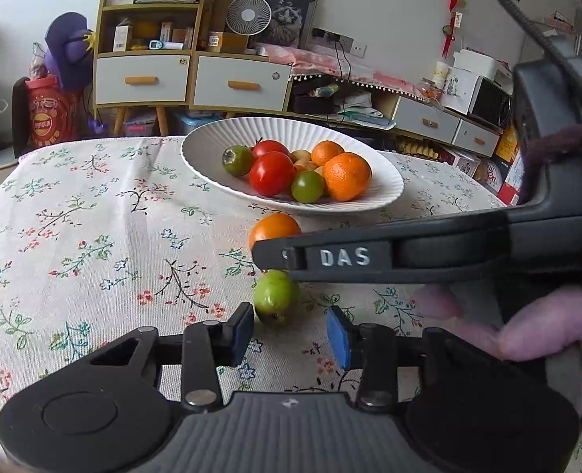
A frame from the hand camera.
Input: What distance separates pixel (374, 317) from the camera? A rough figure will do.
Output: About 184 mm
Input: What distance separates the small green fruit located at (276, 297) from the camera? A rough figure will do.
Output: About 155 mm
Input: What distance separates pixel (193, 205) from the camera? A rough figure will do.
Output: About 244 mm
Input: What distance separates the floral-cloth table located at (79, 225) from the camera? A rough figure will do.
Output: About 195 mm
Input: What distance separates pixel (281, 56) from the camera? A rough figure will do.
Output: About 1017 mm
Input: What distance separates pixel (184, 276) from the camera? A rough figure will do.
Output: About 182 mm
